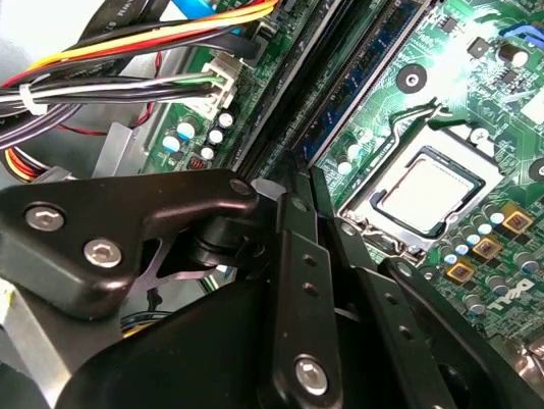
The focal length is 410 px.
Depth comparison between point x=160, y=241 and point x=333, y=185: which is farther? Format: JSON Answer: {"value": "point x=333, y=185"}
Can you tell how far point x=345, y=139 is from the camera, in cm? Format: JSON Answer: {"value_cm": 17.8}
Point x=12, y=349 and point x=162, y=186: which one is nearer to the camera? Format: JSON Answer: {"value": "point x=12, y=349"}
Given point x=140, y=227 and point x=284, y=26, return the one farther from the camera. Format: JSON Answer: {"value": "point x=284, y=26"}
